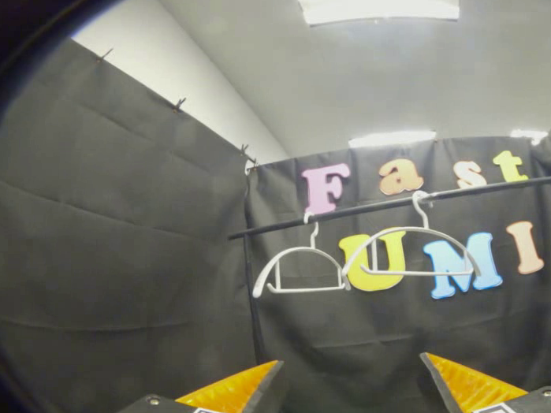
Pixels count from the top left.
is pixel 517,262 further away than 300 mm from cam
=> yes
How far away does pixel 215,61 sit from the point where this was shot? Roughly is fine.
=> roughly 193 cm
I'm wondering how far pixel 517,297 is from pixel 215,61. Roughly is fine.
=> roughly 285 cm
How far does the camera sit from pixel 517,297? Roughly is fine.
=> roughly 62 cm
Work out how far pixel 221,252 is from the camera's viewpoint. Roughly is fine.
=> roughly 118 cm
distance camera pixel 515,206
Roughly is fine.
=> roughly 80 cm
